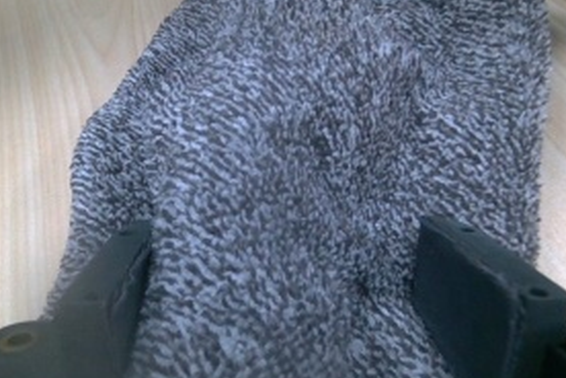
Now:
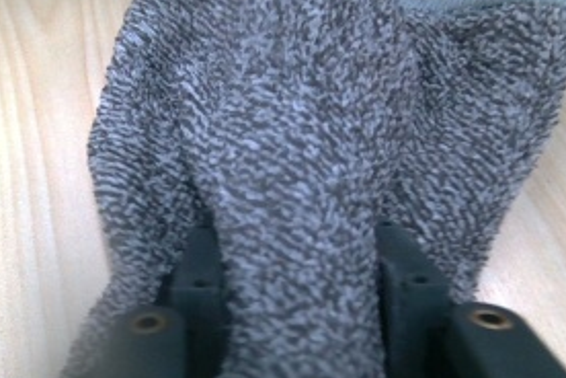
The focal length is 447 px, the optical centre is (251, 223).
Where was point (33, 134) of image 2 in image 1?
hidden
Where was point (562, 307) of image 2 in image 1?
out of view
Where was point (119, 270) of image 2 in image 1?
moved
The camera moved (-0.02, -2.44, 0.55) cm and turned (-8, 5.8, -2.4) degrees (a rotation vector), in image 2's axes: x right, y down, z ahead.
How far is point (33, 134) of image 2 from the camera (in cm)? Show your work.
In image 1: hidden, so can't triangulate
Depth ≈ 14.2 cm
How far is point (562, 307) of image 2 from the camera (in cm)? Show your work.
In image 1: out of view, so can't triangulate
Depth ≈ 10.9 cm
